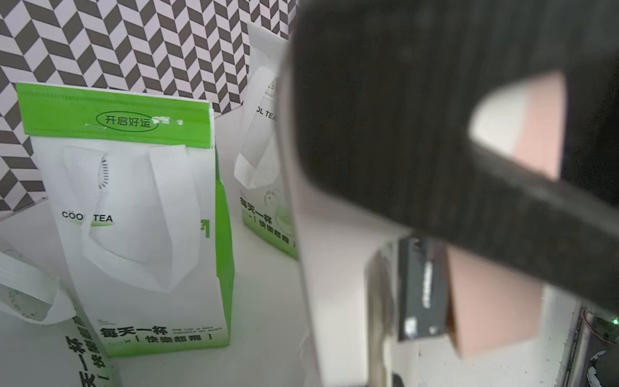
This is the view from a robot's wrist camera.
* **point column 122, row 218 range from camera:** 29.2 cm
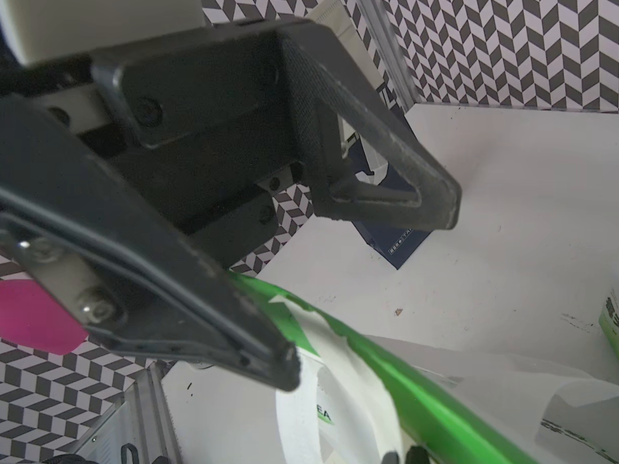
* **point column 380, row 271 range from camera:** 46.3 cm
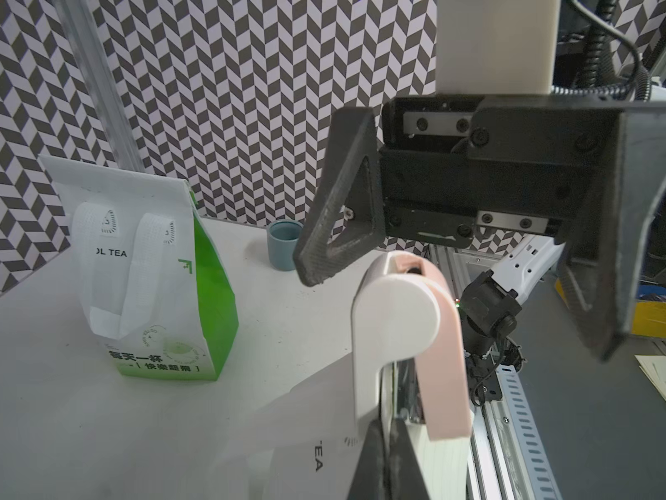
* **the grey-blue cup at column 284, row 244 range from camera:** 56.0 cm
